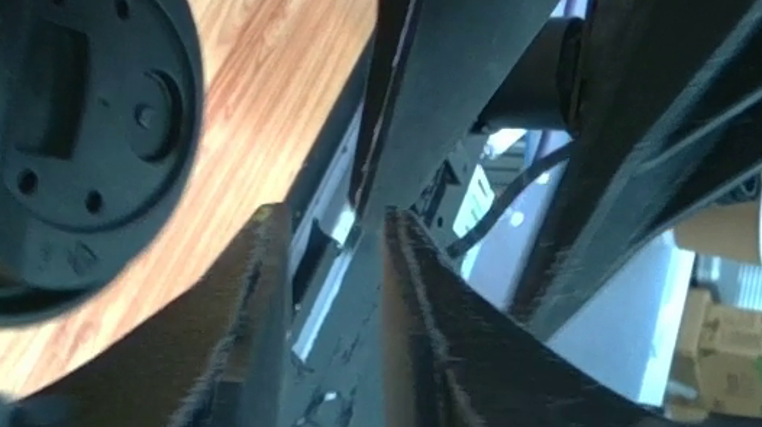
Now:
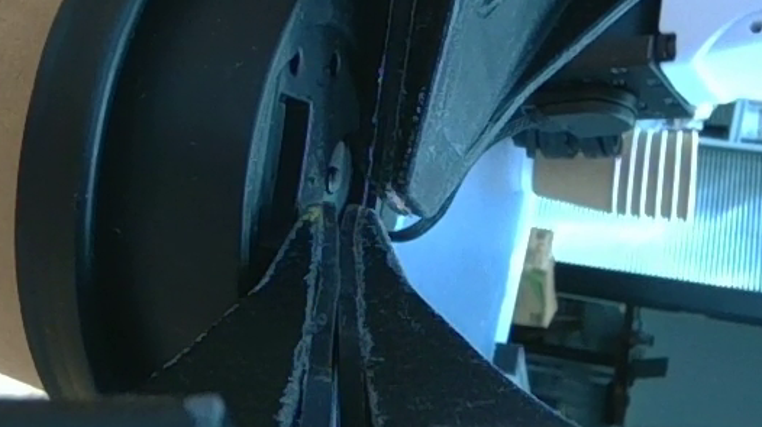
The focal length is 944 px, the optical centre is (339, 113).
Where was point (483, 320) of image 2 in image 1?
[619, 378]
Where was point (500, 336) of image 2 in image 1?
[650, 400]
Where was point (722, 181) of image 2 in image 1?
out of view
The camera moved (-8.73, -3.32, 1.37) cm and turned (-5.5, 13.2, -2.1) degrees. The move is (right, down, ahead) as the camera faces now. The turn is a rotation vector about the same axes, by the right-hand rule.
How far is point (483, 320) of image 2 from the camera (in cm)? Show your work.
In image 1: (619, 378)
Lens distortion: small
Without the rotation = (619, 378) rotated by (5.5, -13.2, 2.1) degrees = (383, 280)
Disparity in x = 383 - 483 = -100 px
Pixels from centre = 383 - 339 = 44 px
Depth = (focal length × move right - pixels from centre × move ahead) / disparity = (944 × (-8.73) - 44 × 1.37) / (-100) = (-8241.12 - 60.28) / (-100) = -8301.4 / (-100) = 83.0 cm
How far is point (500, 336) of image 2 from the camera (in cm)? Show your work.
In image 1: (650, 400)
Lens distortion: small
Without the rotation = (650, 400) rotated by (5.5, -13.2, 2.1) degrees = (409, 299)
Disparity in x = 409 - 500 = -91 px
Pixels from centre = 409 - 339 = 70 px
Depth = (focal length × move right - pixels from centre × move ahead) / disparity = (944 × (-8.73) - 70 × 1.37) / (-91) = (-8241.12 - 95.9) / (-91) = -8337.02 / (-91) = 91.6 cm
